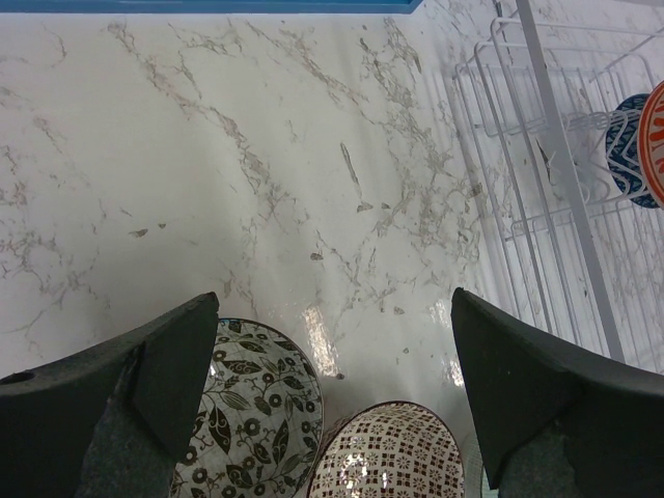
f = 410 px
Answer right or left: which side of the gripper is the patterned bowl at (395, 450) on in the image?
Right.
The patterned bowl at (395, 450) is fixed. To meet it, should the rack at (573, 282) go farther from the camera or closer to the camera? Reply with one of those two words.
Closer.
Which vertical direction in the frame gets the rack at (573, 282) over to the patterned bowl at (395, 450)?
Down.
